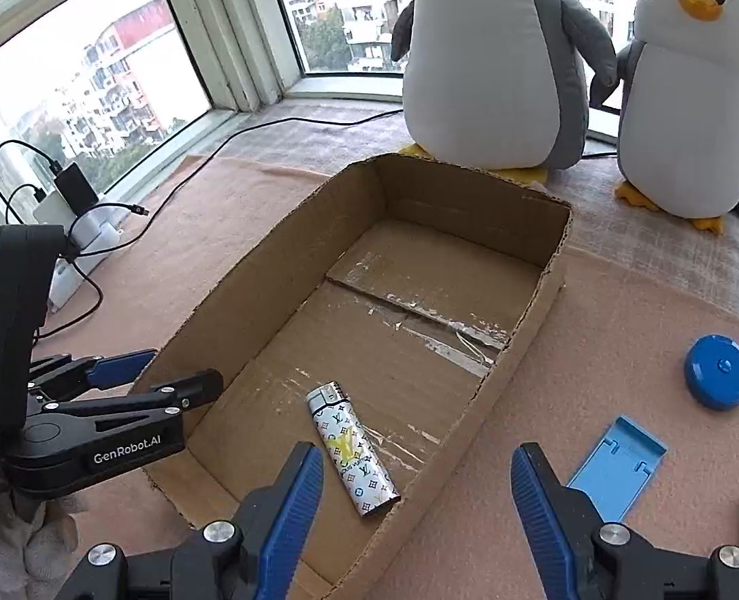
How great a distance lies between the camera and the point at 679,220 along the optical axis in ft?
0.929

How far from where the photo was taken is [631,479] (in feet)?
0.568

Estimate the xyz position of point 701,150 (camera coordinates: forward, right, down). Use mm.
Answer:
(226, 240, -121)

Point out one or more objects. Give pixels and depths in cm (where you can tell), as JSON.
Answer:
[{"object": "blue flat stand", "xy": [617, 468], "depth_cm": 18.0}, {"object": "white patterned lighter", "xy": [350, 450], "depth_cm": 21.2}, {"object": "blue round disc", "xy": [718, 371], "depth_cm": 18.4}, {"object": "open cardboard box", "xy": [550, 238]}]

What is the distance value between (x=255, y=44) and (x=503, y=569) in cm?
68.7

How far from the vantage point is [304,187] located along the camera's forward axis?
41.9cm

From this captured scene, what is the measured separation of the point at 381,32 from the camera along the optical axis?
48.3cm

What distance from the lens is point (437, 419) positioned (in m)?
0.225

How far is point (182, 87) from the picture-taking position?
0.563 metres

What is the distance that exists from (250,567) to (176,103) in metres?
0.685

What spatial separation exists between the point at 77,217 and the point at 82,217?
0.034 ft

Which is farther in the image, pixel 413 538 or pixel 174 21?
pixel 174 21

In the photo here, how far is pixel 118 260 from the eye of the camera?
44.4cm

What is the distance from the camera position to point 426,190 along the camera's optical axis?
0.992 ft

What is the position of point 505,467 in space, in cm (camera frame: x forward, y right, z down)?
(20.2, 7.1, 8.8)

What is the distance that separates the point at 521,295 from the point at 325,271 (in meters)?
0.144

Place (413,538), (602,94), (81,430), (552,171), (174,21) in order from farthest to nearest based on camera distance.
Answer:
(174,21) → (552,171) → (602,94) → (413,538) → (81,430)

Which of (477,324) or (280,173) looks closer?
(477,324)
